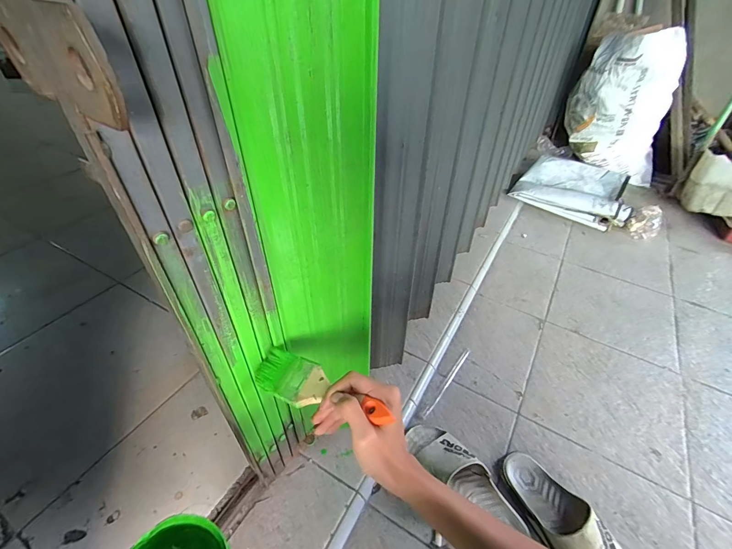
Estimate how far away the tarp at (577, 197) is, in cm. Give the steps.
Opposite edges: (525, 172), (632, 211)
True size ≈ 43.3 cm
Apparent size = sqrt((632 - 525)^2 + (211 - 172)^2) = 114 px
Focal length ≈ 350 px
Depth = focal length * true size / apparent size = 350 * 43.3 / 114 = 132.9 cm
